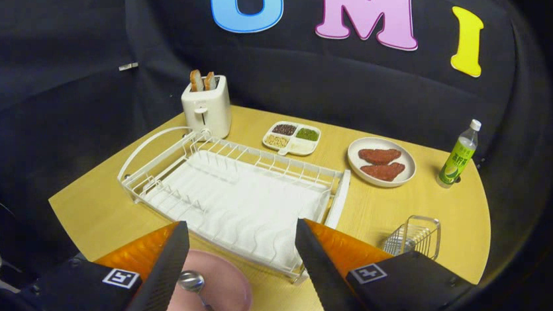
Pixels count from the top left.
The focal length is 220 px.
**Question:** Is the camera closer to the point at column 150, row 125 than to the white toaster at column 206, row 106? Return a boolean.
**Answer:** False

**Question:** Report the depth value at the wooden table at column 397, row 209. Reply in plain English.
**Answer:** 421 mm from the camera.

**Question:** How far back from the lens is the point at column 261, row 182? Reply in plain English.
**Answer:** 465 mm or so.

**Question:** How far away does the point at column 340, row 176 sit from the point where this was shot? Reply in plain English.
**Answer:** Around 408 mm.

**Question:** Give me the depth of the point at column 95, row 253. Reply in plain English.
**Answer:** Estimated at 258 mm.

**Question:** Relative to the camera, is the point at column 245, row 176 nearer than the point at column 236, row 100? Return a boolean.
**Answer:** True

